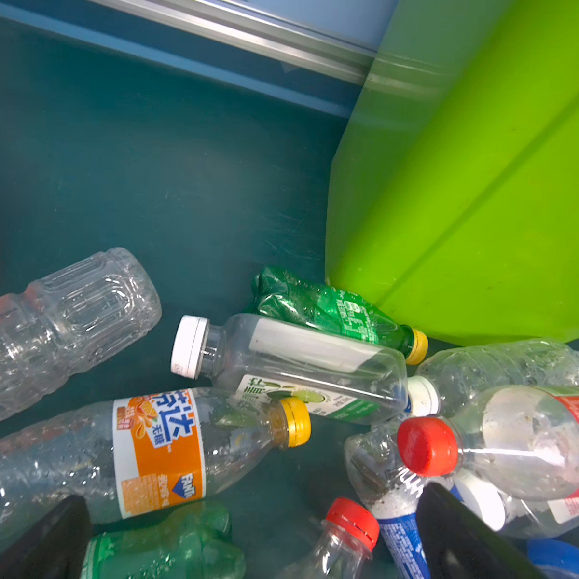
- If this photo were mirrored left to right, would the orange-label bottle at (155, 423) end up on the right half?
= yes
- After turning the picture upside down, would the orange-label bottle at (155, 423) end up nearer the bottom edge than the green bottle at (300, 302)?
= no
- If the yellow cap at (294, 406) is to end up where the orange-label bottle at (155, 423) is now, must it go left or right in the camera view?
= left
